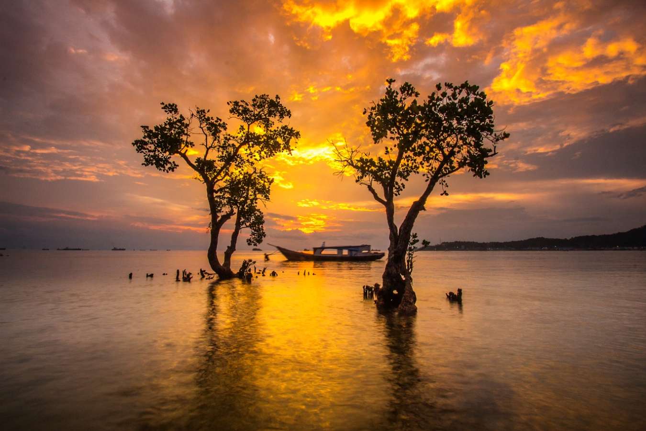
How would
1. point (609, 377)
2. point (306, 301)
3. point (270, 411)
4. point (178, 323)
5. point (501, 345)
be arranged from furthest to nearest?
point (306, 301) > point (178, 323) > point (501, 345) > point (609, 377) > point (270, 411)

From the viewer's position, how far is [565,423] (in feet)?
22.9

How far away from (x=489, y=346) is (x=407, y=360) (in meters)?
3.82

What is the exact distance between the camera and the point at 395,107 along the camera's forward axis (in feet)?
64.0

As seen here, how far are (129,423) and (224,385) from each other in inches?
94.6

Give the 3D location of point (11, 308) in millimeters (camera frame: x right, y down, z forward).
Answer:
(-17616, 5259, 20594)

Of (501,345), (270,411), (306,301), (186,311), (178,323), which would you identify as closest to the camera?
(270,411)

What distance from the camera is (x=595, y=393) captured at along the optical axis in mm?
8547

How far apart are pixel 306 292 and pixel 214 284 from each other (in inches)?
382

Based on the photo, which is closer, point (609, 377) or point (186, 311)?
point (609, 377)

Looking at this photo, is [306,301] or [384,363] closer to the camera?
[384,363]

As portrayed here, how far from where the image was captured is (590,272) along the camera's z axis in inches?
2232

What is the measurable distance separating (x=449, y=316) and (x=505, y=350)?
679 centimetres

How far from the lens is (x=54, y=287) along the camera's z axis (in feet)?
109

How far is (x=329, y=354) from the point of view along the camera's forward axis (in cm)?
1180

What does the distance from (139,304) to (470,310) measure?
20.1 meters

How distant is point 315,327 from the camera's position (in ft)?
53.4

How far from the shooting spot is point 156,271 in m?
64.2

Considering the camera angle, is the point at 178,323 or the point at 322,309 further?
the point at 322,309

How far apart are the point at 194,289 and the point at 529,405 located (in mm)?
27195

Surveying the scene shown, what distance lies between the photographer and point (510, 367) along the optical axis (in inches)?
412

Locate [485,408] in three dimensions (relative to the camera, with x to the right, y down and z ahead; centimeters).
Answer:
(334, 397, 749)

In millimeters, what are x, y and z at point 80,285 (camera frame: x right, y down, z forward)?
(-23217, 6702, 34844)
